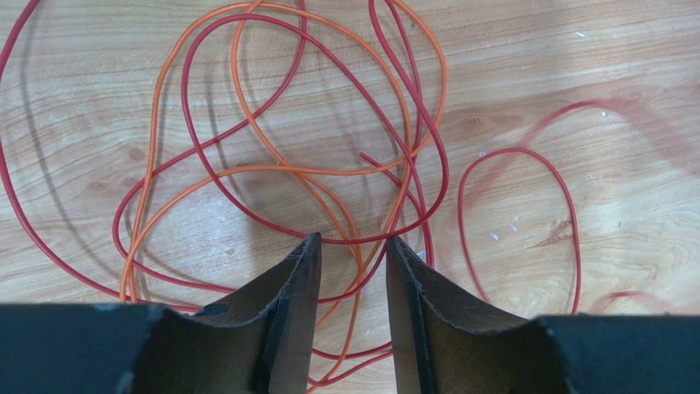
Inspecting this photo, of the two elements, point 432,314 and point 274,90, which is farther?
point 274,90

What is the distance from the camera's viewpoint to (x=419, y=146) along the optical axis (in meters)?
0.158

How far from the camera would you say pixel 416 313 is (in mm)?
73

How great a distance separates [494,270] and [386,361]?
69mm

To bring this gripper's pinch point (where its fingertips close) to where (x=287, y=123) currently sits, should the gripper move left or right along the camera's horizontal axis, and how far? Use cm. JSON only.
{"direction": "left", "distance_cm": 2.7}

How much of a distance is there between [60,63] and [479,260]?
189 mm

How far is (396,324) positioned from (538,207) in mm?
114

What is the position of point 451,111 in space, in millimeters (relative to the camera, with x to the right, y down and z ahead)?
(43, -40, 159)

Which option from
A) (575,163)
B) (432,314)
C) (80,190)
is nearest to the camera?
(432,314)

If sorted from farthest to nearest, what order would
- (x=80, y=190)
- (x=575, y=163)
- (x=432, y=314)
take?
(x=575, y=163), (x=80, y=190), (x=432, y=314)

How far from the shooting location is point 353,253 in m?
0.158

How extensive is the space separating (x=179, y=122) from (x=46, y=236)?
0.065 meters

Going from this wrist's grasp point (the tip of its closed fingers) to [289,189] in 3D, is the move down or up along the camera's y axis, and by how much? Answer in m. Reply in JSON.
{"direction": "up", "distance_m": 0.024}

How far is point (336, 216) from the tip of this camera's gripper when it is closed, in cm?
1.4

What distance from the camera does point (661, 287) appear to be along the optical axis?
198 millimetres

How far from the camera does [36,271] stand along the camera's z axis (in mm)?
133

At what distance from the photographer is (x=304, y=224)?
15.2cm

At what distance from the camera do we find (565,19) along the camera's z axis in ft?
0.540

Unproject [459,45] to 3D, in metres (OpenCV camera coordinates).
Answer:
(0.046, -0.068, 0.156)

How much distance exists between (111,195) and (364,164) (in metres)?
0.100

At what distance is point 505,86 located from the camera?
163 mm

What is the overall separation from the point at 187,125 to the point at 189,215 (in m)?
0.035

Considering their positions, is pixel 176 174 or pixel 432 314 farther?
pixel 176 174

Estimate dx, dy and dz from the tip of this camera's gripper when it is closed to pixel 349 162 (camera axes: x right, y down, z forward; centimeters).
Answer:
(-0.2, -3.5, 0.3)

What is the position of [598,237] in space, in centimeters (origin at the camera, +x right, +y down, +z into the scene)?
(12.7, 1.9, 18.4)

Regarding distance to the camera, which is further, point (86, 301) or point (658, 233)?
point (658, 233)

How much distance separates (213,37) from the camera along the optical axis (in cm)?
13.5
